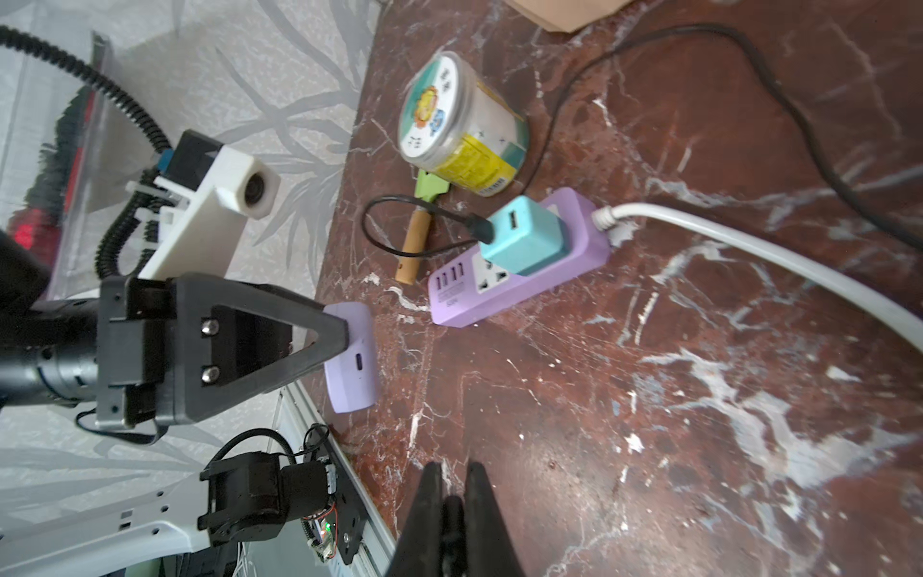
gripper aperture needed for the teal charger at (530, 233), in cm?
4.9cm
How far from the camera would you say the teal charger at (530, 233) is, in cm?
18.5cm
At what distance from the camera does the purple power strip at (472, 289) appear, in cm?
27.5cm
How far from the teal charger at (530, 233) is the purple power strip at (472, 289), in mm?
99mm
